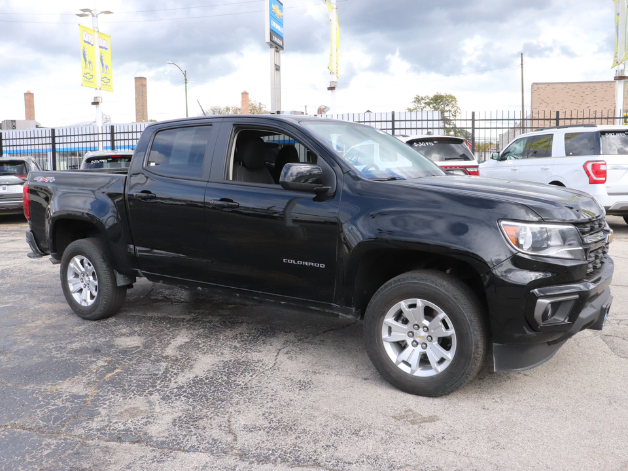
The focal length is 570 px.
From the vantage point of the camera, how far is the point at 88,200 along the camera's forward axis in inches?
207

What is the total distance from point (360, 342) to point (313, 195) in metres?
1.42

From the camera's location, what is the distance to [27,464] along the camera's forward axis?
2854 millimetres

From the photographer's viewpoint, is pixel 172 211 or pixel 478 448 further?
pixel 172 211

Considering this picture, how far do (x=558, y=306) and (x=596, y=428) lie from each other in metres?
0.69

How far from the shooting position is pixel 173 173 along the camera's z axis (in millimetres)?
4777

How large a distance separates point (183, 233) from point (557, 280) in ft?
9.24

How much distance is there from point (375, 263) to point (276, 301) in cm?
84

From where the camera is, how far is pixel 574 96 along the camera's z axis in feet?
173

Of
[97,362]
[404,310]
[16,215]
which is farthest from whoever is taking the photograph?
[16,215]

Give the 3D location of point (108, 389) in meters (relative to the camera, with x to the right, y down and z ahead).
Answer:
(-1.36, 1.02, 3.76)

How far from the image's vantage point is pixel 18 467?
2822 millimetres

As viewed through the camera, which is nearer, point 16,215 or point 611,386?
point 611,386

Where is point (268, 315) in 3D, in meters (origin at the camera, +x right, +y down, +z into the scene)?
(-0.44, 0.77, 5.48)

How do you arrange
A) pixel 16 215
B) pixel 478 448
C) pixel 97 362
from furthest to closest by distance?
pixel 16 215 > pixel 97 362 > pixel 478 448

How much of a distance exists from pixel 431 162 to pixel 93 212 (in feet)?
10.1

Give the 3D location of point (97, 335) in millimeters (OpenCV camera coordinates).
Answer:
(-1874, 870, 4922)

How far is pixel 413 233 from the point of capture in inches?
137

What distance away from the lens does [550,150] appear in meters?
10.6

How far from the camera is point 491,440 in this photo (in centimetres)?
305

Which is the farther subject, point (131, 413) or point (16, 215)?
point (16, 215)

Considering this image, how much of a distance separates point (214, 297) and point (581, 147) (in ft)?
23.9

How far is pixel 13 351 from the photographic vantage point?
4.54 metres
